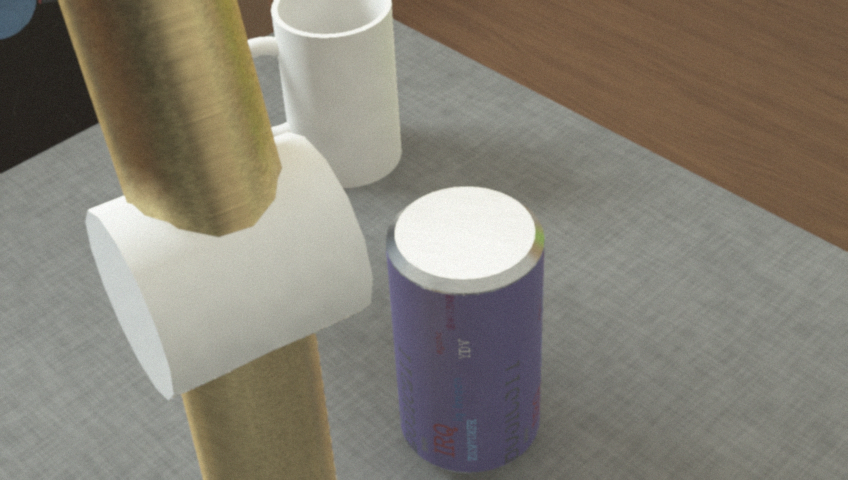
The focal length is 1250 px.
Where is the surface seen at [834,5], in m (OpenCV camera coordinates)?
(0.763, -0.436, 2.332)

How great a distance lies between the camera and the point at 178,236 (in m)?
0.368

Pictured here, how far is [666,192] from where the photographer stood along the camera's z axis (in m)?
0.723

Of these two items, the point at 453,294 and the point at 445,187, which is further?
the point at 445,187

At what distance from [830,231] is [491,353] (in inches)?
57.47

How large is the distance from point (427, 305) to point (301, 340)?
0.352 ft

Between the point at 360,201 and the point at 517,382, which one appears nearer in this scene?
the point at 517,382

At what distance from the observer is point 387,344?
641 mm

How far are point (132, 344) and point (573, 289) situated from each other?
0.308 meters

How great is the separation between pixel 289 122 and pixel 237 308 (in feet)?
1.211

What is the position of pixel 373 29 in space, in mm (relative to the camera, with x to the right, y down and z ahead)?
(-27, -114, 678)

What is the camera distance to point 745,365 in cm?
62.0

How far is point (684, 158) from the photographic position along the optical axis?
6.586 ft

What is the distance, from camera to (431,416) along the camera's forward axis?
553mm

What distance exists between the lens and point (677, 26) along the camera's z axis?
2301 millimetres

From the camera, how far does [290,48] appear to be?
2.244ft

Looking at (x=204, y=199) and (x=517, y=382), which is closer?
(x=204, y=199)
